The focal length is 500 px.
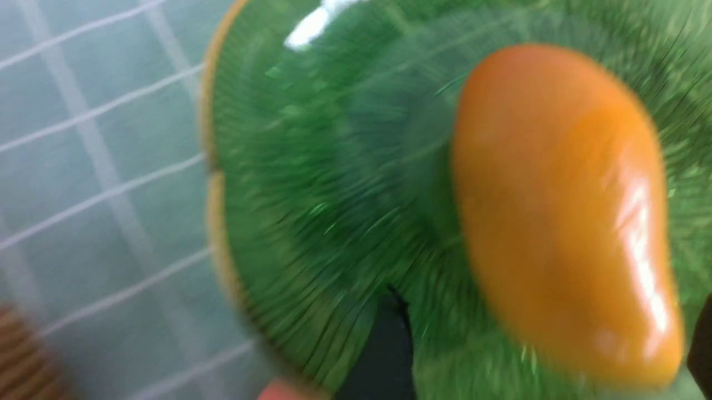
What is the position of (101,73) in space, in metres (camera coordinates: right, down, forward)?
(-0.115, -0.060, 0.226)

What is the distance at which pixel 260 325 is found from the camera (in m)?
0.16

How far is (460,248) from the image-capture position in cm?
19.9

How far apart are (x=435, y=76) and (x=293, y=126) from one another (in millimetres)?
68

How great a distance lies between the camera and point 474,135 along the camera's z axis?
0.17 meters

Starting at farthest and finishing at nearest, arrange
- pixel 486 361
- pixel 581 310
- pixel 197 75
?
pixel 197 75 → pixel 486 361 → pixel 581 310

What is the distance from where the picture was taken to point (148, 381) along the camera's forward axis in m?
0.19

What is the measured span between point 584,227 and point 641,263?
18 millimetres

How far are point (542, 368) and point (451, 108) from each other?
4.34 inches

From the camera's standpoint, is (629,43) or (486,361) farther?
(629,43)

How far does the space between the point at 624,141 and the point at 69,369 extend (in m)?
0.21

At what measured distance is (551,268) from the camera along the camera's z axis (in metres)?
0.15

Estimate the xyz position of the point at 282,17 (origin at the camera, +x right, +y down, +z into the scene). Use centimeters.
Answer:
(-3.0, -7.5, 19.9)

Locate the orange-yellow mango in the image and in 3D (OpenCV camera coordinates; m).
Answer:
(562, 211), at (0.059, 0.001, 0.146)

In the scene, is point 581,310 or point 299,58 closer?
point 581,310

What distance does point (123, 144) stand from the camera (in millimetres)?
217

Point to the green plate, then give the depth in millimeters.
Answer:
(312, 183), 201 millimeters

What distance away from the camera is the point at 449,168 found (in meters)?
0.21

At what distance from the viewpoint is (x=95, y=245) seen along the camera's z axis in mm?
205
